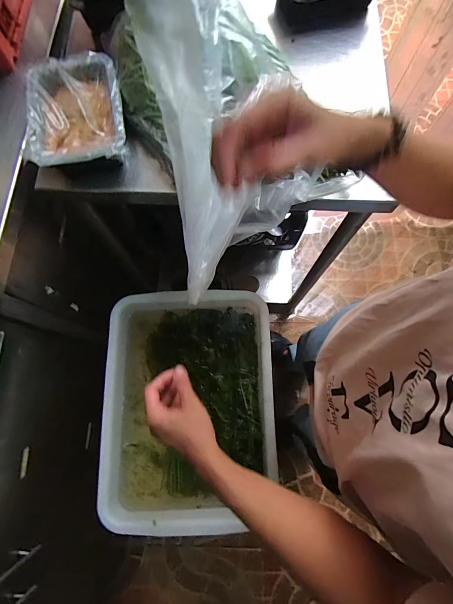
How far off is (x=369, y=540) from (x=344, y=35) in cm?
79.7

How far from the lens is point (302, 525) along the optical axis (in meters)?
0.289

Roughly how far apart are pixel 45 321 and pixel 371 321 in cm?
60.9

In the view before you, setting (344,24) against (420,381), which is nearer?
(420,381)

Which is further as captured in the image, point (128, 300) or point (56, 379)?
point (56, 379)

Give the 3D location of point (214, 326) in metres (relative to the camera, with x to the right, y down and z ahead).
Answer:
(-0.029, 0.061, 0.768)

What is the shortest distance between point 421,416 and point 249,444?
1.761 ft

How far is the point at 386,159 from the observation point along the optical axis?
0.889 ft

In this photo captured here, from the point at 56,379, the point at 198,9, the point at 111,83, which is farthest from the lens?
the point at 56,379

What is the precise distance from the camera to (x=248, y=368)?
2.399 feet

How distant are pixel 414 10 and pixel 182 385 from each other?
0.834 m

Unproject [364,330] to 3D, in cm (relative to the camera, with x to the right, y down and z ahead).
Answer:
(13.6, 2.8, 30.8)

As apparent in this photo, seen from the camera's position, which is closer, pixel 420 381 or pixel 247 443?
pixel 420 381

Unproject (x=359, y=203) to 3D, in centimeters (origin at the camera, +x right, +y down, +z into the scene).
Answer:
(21.7, -16.1, 50.9)

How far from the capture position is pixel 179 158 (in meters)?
0.393

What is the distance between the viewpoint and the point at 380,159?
271mm

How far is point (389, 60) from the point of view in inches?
28.19

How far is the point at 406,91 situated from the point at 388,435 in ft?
2.932

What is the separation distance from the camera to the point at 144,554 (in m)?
1.010

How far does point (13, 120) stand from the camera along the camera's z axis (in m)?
0.558

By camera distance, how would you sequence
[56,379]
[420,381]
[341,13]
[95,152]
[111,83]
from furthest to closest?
1. [56,379]
2. [341,13]
3. [111,83]
4. [95,152]
5. [420,381]

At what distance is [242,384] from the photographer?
28.40 inches

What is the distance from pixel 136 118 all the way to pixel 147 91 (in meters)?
0.042
